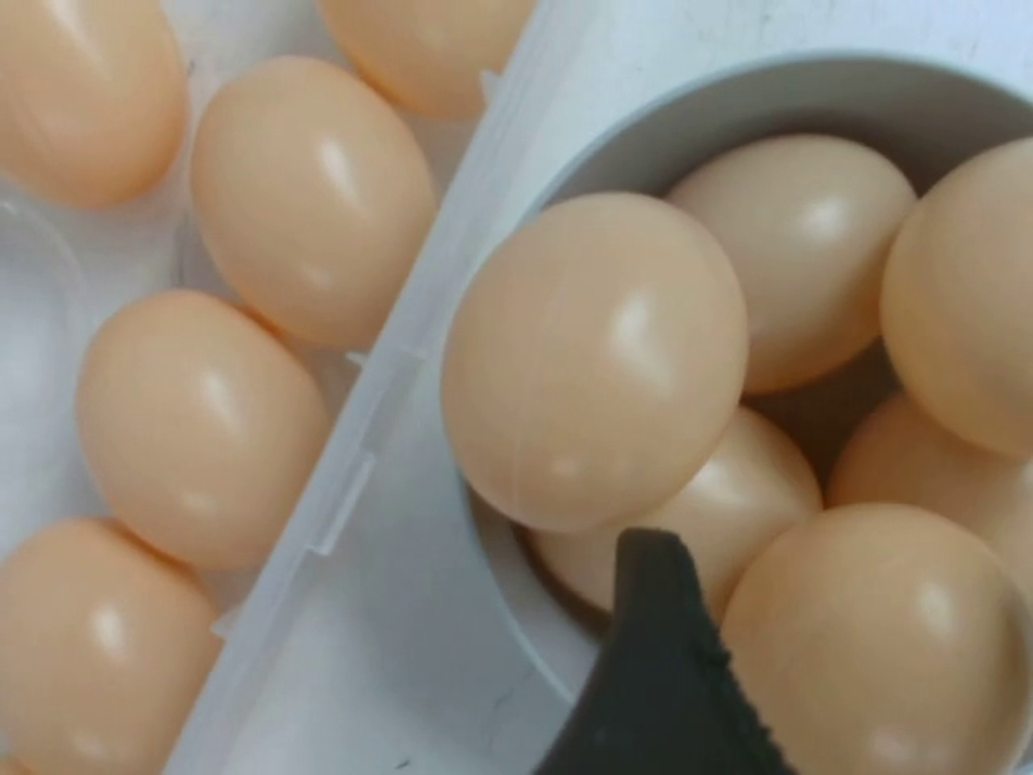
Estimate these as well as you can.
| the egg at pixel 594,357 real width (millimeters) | 42 |
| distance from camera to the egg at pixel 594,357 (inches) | 5.2 |
